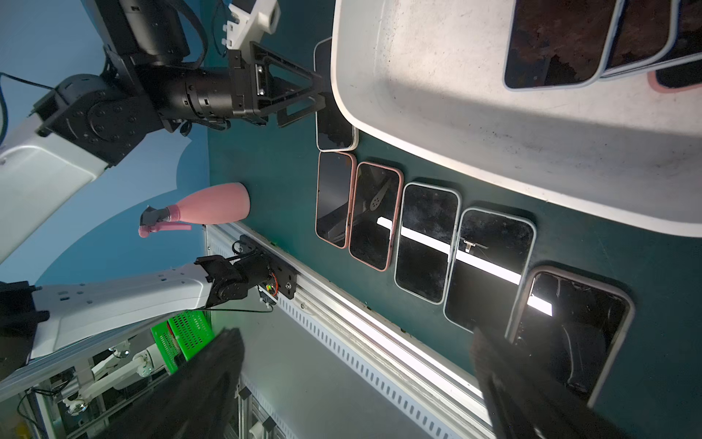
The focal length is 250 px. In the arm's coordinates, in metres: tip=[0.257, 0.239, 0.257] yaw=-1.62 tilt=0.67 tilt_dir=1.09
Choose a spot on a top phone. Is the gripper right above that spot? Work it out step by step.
Top phone: at (558, 42)
Where the gripper would land: (474, 220)
Error right in the image ≈ 0.055 m
Error up in the image ≈ 0.160 m
Image right, in the arm's axes = (cos(yaw), sin(yaw)) = (cos(-1.62), sin(-1.62)) = (-0.049, -0.999)
Image up, in the arm's axes = (-sin(yaw), cos(yaw)) = (0.999, -0.049)
Move = error right × image right + error up × image up = 0.055 × (-0.049, -0.999) + 0.160 × (0.999, -0.049) = (0.157, -0.063) m
New position = tip + move = (0.257, 0.239) + (0.157, -0.063) = (0.414, 0.176) m
Length of the move = √(0.157² + (-0.063)²) = 0.169 m
Lined up (within 0.02 m)? 0.169 ≥ 0.02, so no
